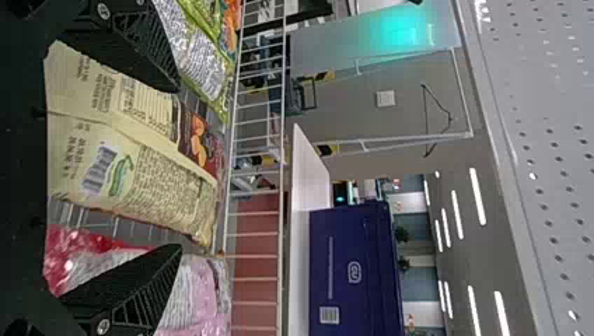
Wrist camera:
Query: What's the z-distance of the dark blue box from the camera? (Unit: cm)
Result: Close to 107.7 cm.
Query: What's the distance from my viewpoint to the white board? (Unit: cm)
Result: 136.9 cm or so.
